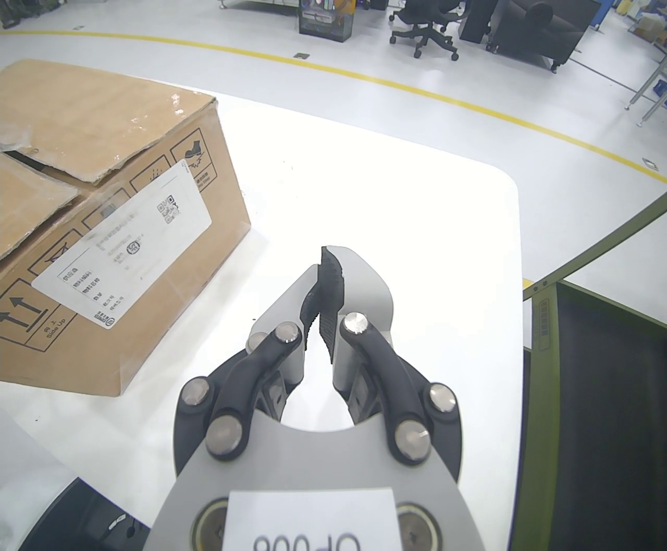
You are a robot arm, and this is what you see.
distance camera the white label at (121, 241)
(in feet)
0.6 feet
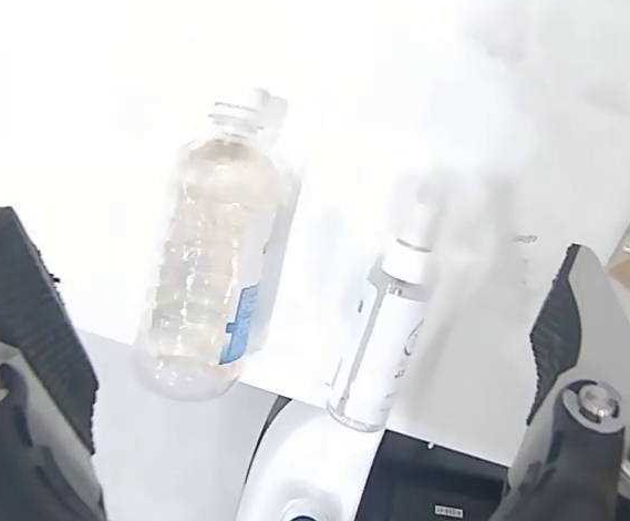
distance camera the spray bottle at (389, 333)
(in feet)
1.0 feet
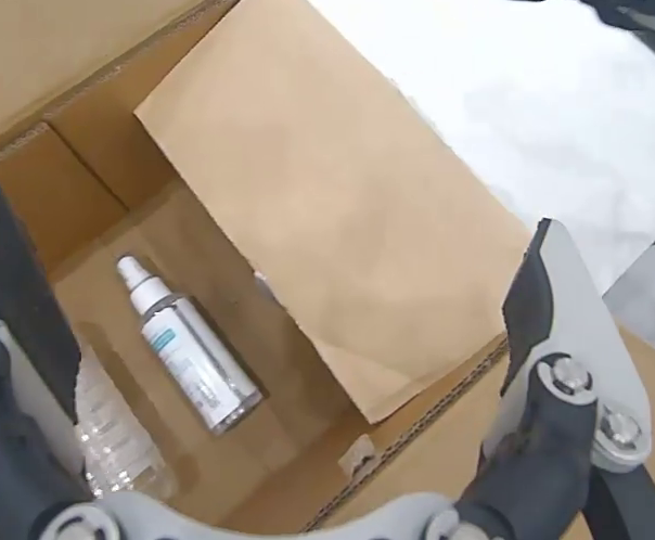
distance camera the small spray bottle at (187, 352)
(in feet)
1.2 feet
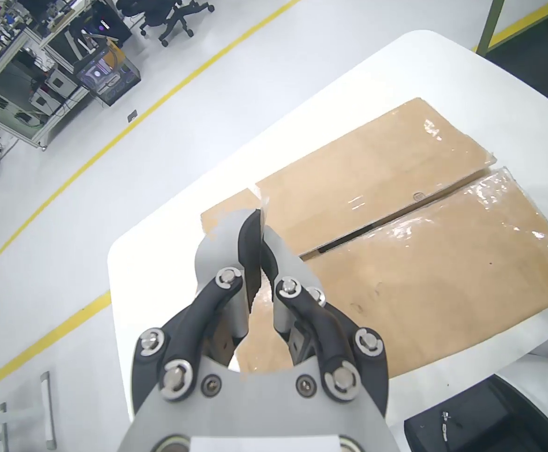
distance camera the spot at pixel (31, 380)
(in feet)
4.3 feet
